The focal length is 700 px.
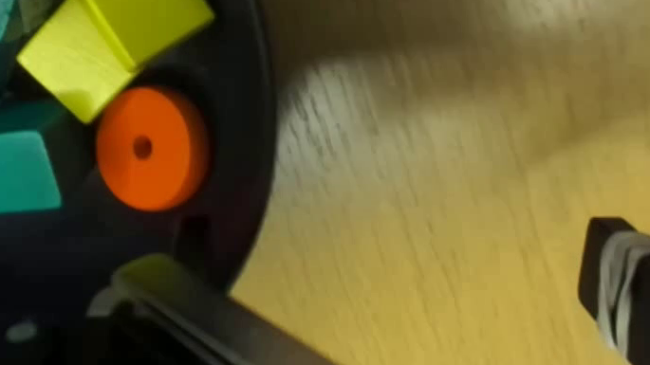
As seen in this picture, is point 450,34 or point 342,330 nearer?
point 450,34

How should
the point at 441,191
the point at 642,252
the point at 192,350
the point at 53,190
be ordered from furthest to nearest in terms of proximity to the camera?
the point at 441,191, the point at 53,190, the point at 642,252, the point at 192,350

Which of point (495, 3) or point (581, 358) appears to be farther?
point (581, 358)

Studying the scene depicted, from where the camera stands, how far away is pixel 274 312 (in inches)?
9.70

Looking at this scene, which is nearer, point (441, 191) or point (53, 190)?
point (53, 190)

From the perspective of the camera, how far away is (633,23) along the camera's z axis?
0.193m

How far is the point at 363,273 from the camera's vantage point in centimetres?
23.6

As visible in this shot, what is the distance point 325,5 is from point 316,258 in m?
0.085

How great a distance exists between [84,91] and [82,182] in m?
0.029

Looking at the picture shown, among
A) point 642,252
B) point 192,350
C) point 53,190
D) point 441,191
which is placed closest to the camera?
point 192,350

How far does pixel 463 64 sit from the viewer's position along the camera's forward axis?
202mm

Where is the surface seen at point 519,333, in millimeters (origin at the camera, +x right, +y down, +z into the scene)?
(64, 50, 240)

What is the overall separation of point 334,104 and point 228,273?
7.3 cm

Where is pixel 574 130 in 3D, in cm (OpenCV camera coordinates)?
(7.2, -1.5, 20.7)

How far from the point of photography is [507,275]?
231 mm

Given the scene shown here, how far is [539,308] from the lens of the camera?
23.5 cm

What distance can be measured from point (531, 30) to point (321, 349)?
129 mm

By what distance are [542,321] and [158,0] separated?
0.159 meters

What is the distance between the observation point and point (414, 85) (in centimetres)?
20.6

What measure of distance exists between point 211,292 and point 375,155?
11.3cm

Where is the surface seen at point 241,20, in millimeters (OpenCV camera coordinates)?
(-23, -45, 190)

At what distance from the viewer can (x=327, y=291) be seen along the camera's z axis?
0.788ft

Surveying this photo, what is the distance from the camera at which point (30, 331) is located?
0.328 feet
